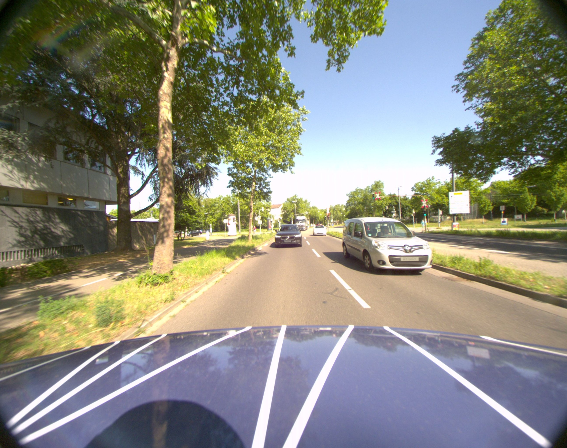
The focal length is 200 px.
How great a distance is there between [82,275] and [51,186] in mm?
7345

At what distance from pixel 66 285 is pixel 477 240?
25.0m

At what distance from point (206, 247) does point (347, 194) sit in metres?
68.3

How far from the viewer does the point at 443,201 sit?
55.2 metres

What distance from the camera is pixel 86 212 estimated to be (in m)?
13.2

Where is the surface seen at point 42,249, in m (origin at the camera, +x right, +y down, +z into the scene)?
(-13.10, 1.25, 10.78)

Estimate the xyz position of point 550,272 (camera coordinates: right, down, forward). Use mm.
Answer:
(8631, 1482, 6455)

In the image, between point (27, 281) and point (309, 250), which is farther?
point (309, 250)

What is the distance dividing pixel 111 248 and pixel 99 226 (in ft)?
6.25

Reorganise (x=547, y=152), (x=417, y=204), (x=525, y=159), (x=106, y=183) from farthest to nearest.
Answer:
(x=417, y=204), (x=525, y=159), (x=547, y=152), (x=106, y=183)

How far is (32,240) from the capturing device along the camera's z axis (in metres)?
10.4

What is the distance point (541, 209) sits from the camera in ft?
203

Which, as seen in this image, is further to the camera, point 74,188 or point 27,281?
point 74,188

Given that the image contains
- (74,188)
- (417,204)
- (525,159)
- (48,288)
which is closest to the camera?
(48,288)

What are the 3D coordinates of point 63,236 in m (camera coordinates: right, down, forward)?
(-13.13, 0.59, 11.80)

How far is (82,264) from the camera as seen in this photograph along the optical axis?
9.60 m

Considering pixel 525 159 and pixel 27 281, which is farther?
pixel 525 159

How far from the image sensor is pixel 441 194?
177ft

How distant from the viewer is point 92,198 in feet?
43.0

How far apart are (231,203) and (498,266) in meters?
78.6

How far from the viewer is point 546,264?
24.3ft

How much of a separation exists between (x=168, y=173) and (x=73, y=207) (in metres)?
13.0

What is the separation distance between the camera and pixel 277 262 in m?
9.12
